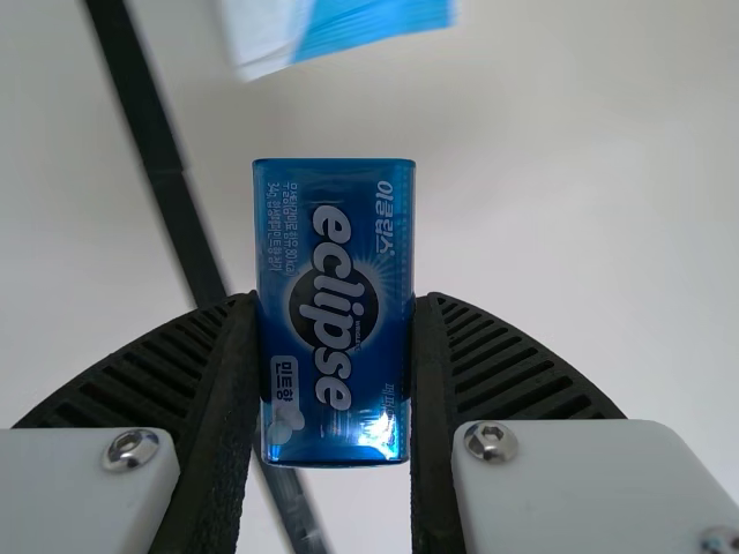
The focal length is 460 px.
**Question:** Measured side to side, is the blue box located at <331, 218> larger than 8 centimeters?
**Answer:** no

